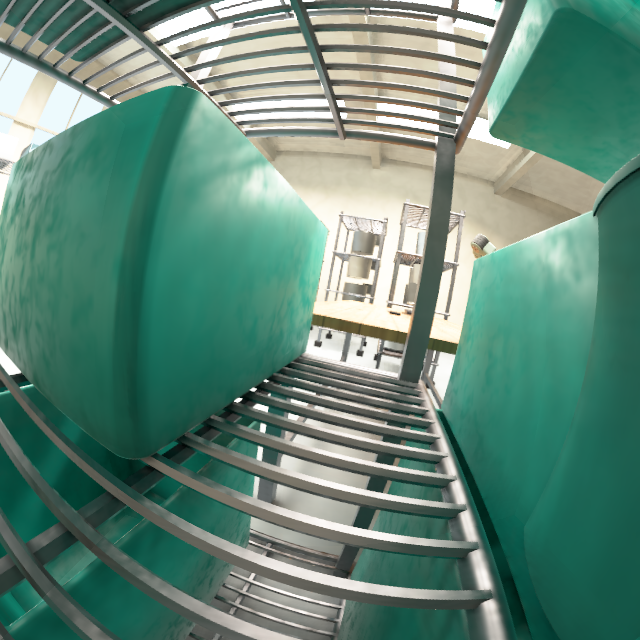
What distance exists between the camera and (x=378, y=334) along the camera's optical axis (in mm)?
821

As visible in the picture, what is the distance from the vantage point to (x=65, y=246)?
0.175 metres

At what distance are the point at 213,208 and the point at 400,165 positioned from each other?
7037 mm

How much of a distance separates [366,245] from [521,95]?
3.849 meters

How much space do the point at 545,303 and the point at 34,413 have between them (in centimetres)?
53.5

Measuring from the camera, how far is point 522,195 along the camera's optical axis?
17.527 ft

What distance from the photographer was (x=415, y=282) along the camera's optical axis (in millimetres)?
3140

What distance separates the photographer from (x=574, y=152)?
0.378m

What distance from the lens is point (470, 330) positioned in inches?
18.75

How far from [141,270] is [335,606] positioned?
3.017 feet

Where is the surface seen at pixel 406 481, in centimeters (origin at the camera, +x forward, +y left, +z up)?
(25.1, -8.8, -16.3)

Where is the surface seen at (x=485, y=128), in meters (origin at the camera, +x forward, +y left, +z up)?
(3.446, -2.718, 3.144)

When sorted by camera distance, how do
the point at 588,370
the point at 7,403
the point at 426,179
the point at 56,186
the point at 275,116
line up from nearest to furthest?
the point at 588,370, the point at 56,186, the point at 7,403, the point at 275,116, the point at 426,179

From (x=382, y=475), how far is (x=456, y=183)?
7.130 metres

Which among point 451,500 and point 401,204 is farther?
point 401,204

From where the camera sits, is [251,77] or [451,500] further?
[251,77]

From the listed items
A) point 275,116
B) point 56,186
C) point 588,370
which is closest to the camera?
point 588,370

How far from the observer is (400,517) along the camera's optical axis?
1.338ft

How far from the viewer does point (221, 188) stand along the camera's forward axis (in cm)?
22.6

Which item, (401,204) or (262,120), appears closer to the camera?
(262,120)

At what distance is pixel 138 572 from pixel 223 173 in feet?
0.978

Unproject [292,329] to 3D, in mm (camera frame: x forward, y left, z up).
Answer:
(537, 51, -18)

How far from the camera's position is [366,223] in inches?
167.28
